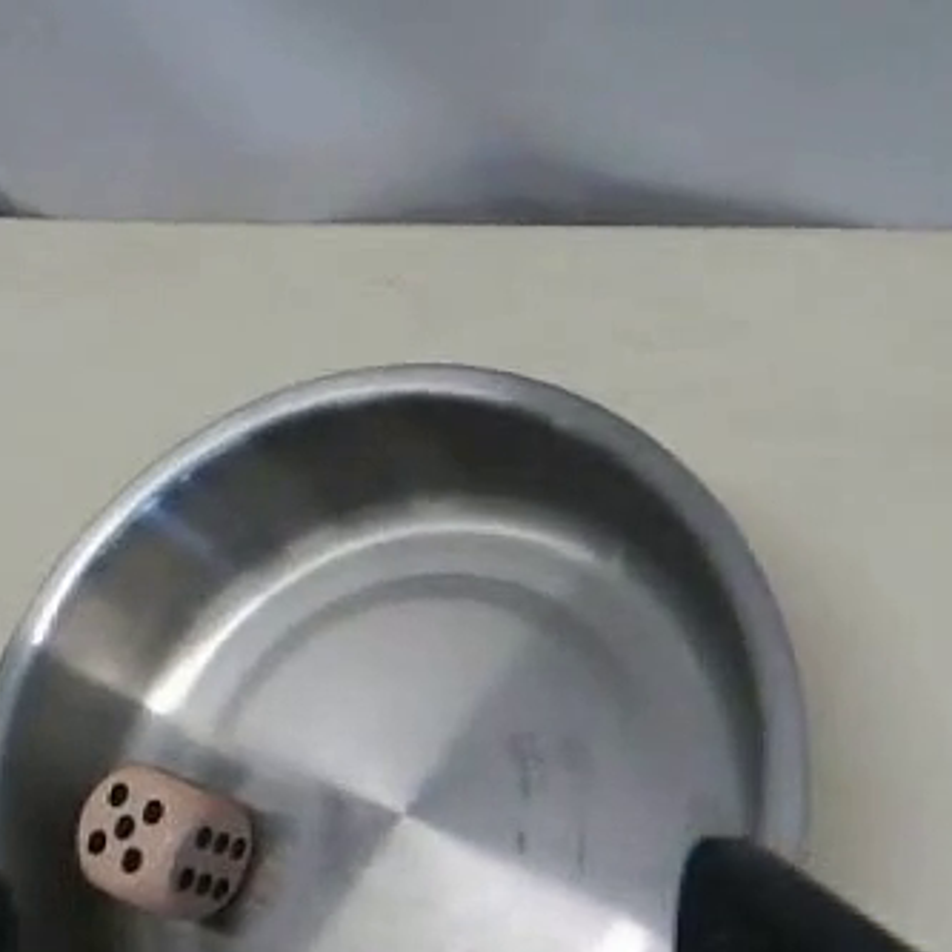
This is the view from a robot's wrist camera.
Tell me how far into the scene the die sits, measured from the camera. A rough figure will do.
about 30 cm
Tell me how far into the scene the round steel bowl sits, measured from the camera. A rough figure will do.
about 33 cm
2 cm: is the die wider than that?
yes
